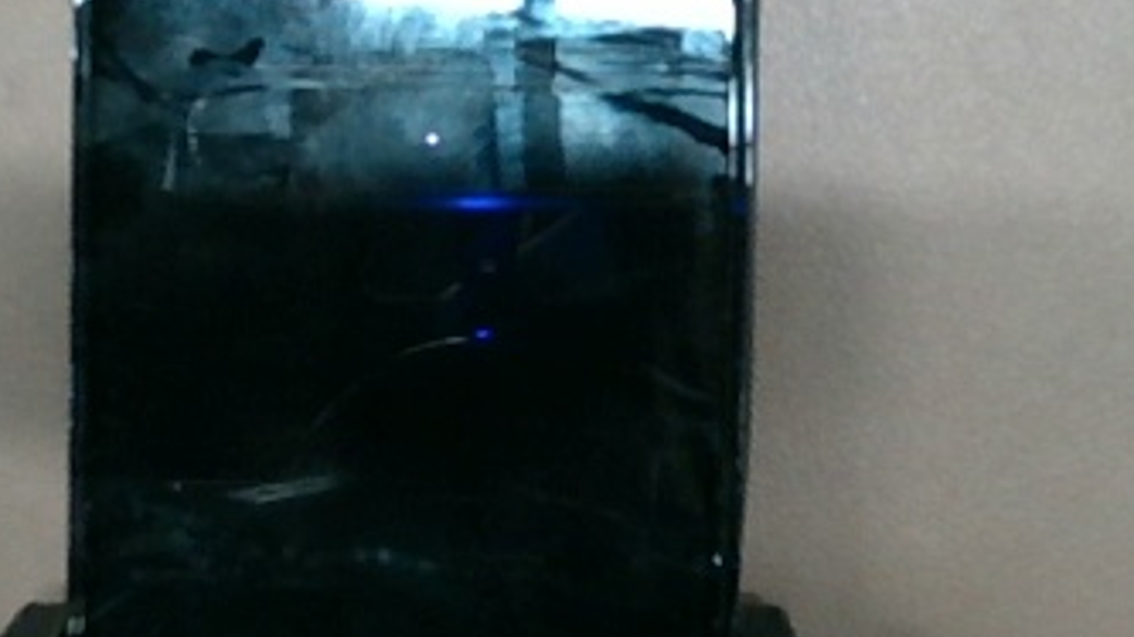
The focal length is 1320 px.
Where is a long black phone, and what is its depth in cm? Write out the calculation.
Location: (417, 192)
Edges: (71, 444), (745, 451)
Size in pixels = √((745 − 71)² + (451 − 444)²) = 674 px
Actual size ≈ 6.6 cm
Depth = focal length × actual size / size in pixels = 1320 × 6.6 / 674 = 12.9 cm
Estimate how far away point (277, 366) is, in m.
0.13
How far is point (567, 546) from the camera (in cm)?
12.9
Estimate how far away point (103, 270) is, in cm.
12.9
